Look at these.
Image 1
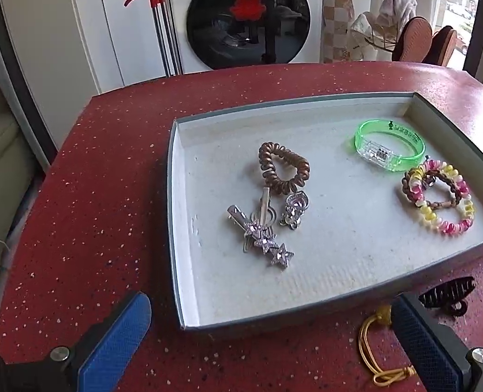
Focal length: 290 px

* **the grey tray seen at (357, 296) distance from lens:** 14 centimetres
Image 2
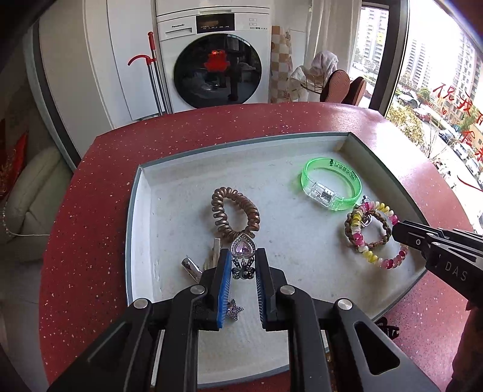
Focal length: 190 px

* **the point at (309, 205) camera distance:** 18 centimetres
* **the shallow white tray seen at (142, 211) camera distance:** 17 centimetres
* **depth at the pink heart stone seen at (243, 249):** 13 centimetres
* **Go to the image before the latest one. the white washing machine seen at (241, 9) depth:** 94 centimetres
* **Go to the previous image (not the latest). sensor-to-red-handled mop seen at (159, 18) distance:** 77 centimetres
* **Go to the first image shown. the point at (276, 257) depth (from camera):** 19 centimetres
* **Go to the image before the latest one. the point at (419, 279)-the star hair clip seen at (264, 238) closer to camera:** the point at (419, 279)
